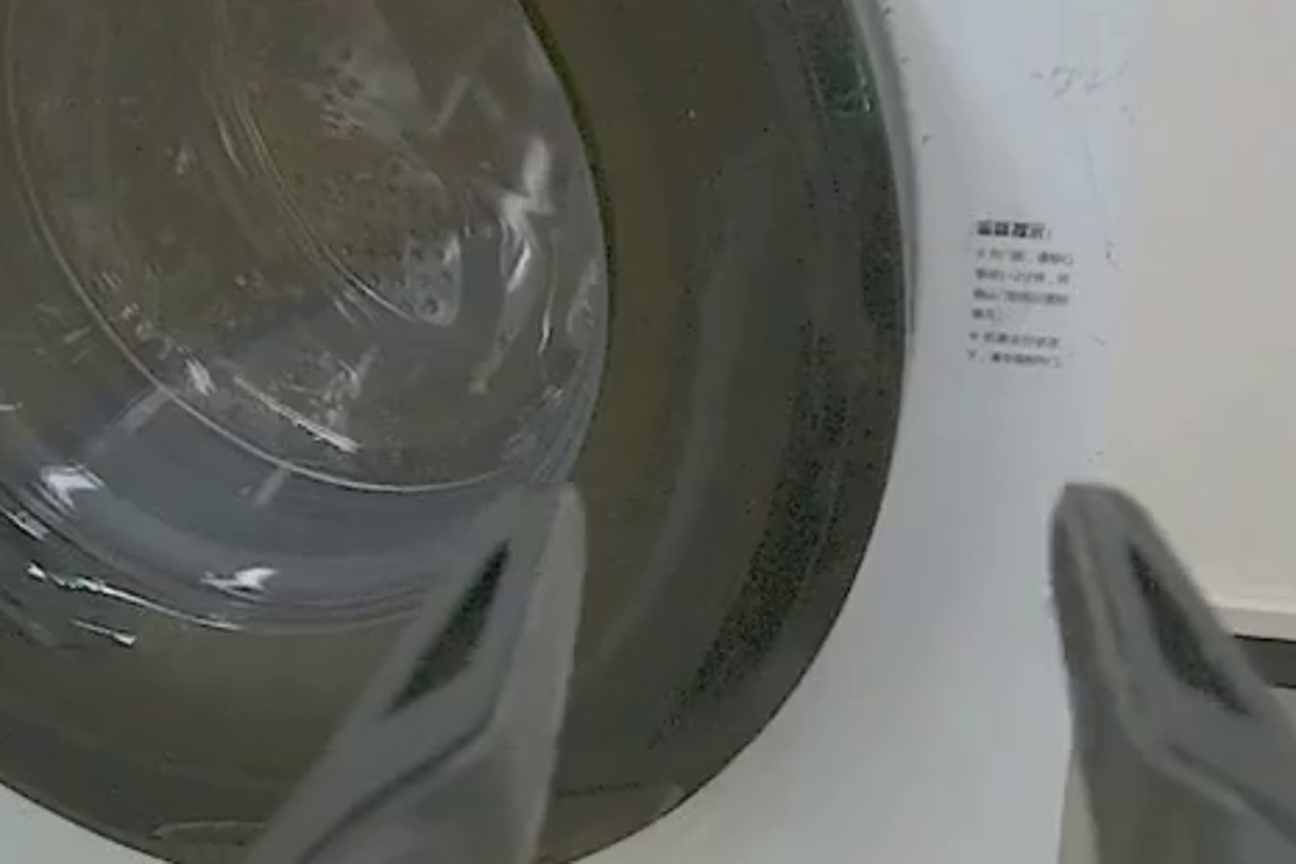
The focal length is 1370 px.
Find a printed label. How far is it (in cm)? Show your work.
Location: (1013, 246)
Opposite edges: (1018, 366), (1026, 222)
Apparent size = √((1026 − 1018)² + (366 − 222)²) = 144 px
Physical size ≈ 4.5 cm
Depth = focal length × physical size ÷ apparent size = 1370 × 4.5 ÷ 144 = 42.8 cm
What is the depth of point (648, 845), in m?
0.536
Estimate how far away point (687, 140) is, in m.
0.375
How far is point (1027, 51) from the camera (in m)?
0.387
